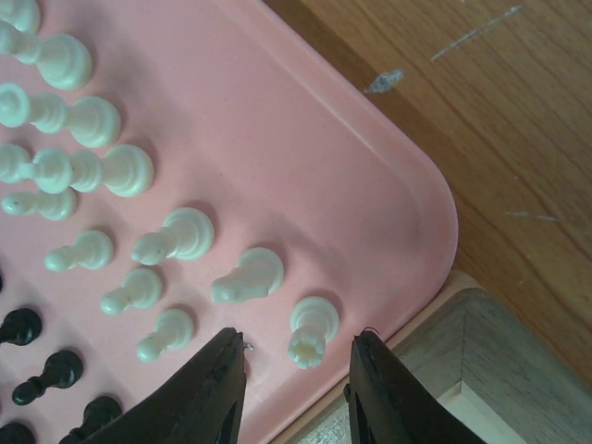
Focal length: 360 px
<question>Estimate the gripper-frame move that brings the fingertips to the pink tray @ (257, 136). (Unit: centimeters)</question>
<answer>left 1.6; up 4.3; forward 5.8</answer>
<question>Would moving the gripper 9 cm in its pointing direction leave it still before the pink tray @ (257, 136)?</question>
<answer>No</answer>
